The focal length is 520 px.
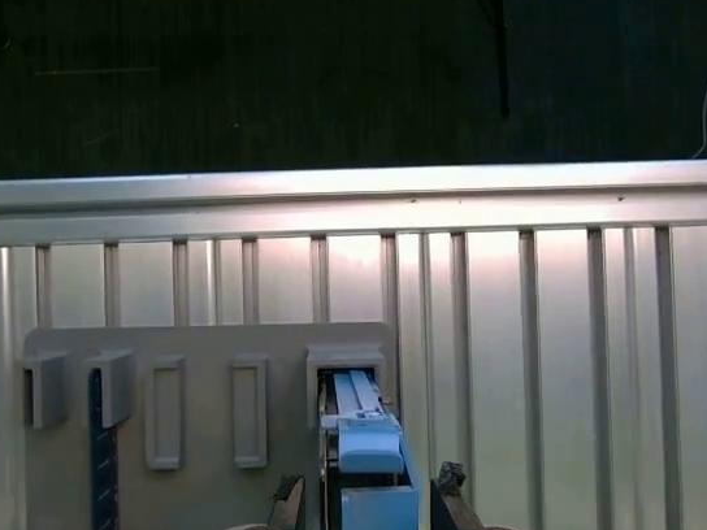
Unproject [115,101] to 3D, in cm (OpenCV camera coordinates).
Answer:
(-50.6, -34.6, 107.9)

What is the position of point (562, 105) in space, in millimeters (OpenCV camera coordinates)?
(452, -345, 1139)

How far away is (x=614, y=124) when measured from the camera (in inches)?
45.22

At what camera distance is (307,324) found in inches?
11.23

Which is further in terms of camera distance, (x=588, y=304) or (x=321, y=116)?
(x=321, y=116)

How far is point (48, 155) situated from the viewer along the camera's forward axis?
3.503 feet

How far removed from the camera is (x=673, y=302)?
302mm

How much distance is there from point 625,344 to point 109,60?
1.142 meters

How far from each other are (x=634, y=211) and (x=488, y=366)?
0.124m

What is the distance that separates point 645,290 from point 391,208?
0.154 meters

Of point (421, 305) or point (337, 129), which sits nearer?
point (421, 305)

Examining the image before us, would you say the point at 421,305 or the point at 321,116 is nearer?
the point at 421,305

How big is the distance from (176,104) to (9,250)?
2.897ft

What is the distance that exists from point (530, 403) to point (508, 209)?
0.112 metres

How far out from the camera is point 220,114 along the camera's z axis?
1.087 metres

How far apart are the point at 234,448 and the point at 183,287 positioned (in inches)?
3.70

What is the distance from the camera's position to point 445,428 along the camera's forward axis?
0.293 meters

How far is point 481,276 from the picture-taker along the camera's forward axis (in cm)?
29.8

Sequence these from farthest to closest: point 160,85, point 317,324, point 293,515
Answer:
point 160,85 > point 317,324 > point 293,515

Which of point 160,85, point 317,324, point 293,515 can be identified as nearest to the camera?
point 293,515

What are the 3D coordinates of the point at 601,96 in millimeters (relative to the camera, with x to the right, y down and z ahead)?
(541, -368, 1150)

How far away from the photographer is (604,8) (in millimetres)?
1166

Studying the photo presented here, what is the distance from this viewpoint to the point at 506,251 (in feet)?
0.982
